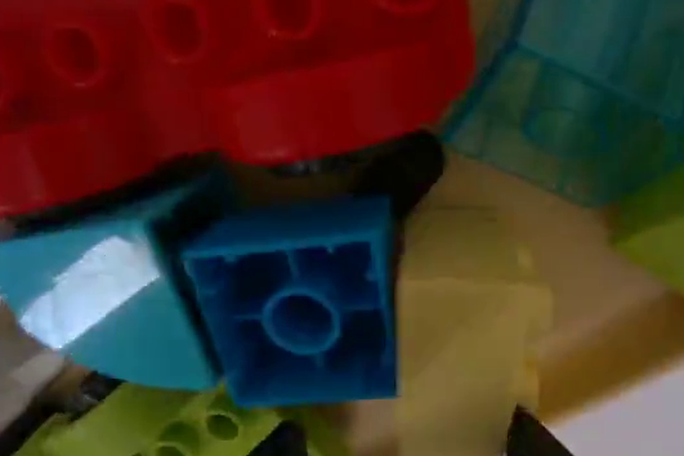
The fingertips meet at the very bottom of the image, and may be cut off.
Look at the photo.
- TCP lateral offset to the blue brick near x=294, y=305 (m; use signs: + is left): +0.019
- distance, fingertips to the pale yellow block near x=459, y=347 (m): 0.026
